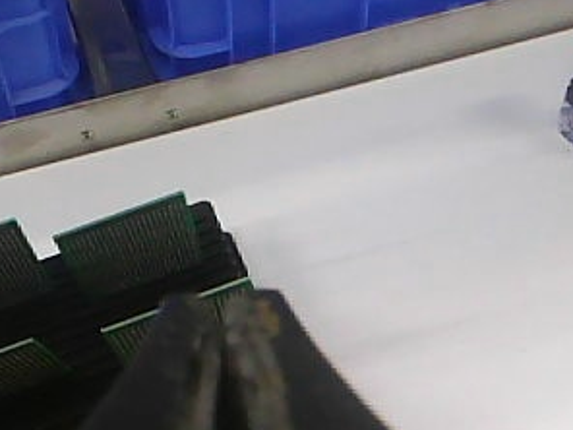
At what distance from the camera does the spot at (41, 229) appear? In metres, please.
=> It's about 0.550 metres away.
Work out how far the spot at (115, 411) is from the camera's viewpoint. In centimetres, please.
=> It's roughly 9.1 centimetres from the lens.
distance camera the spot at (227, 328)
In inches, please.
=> 4.5 inches, roughly.
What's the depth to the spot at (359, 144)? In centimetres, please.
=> Maybe 59.2 centimetres.
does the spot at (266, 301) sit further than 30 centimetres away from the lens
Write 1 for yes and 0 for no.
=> 0
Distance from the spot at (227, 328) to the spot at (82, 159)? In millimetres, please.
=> Straight line: 500 millimetres.
